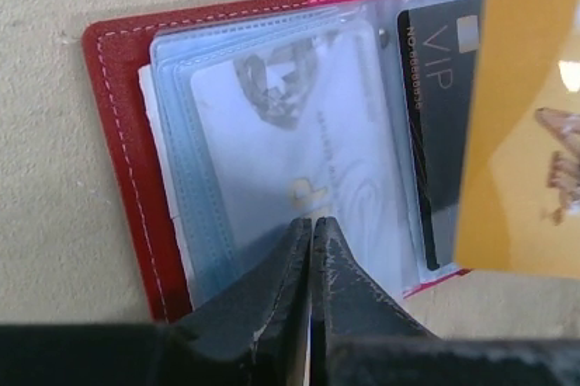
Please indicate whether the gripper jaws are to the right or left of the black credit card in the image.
left
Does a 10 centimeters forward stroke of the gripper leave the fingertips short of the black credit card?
nope
